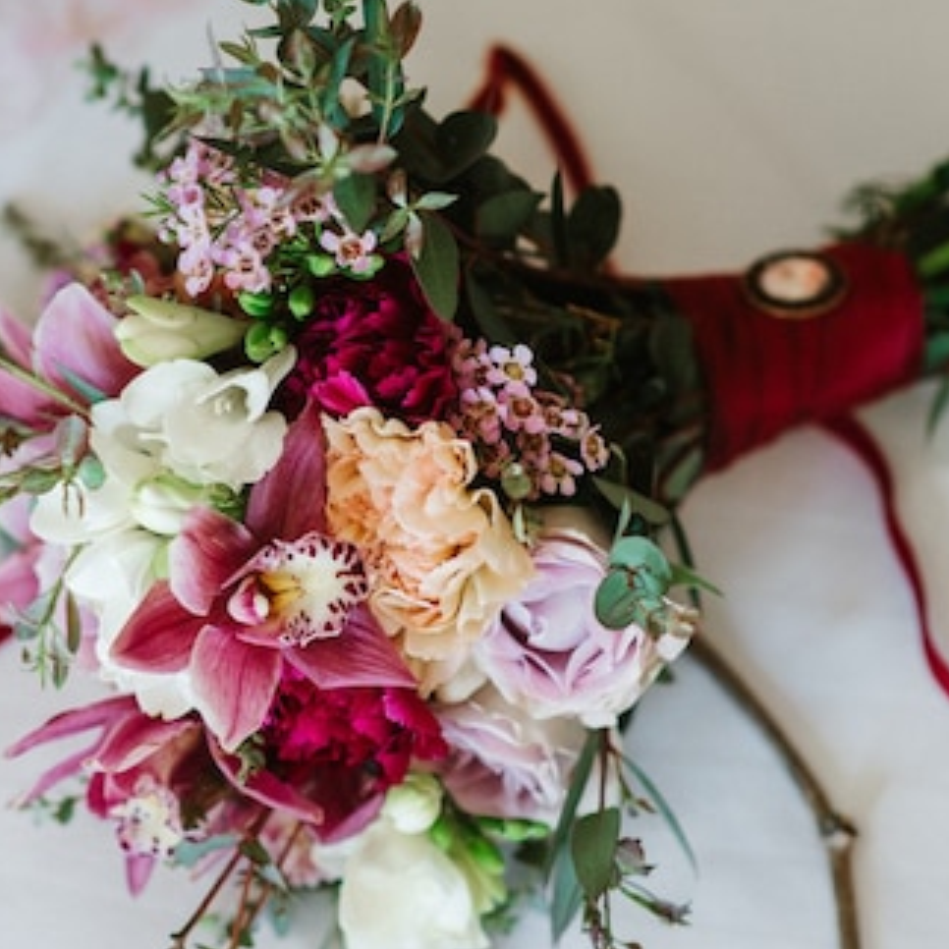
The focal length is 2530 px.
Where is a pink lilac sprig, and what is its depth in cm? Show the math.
Position in the image: (251, 225)
Endpoints: (160, 201), (381, 260)
Apparent span = √((381 - 160)² + (260 - 201)²) = 229 px
Real span ≈ 5.6 cm
Depth = focal length · real span / apparent span = 2530 · 5.6 / 229 = 61.9 cm
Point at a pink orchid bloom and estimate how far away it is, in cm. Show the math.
Position in the image: (263, 602)
Endpoints: (201, 717), (319, 417)
Apparent span = √((319 - 201)² + (717 - 417)²) = 322 px
Real span ≈ 7.9 cm
Depth = focal length · real span / apparent span = 2530 · 7.9 / 322 = 62.1 cm
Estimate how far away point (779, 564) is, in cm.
81.4
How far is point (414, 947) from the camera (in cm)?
70.3
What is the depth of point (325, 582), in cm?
61.1
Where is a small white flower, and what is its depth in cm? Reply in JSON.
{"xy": [405, 891], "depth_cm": 69.4}
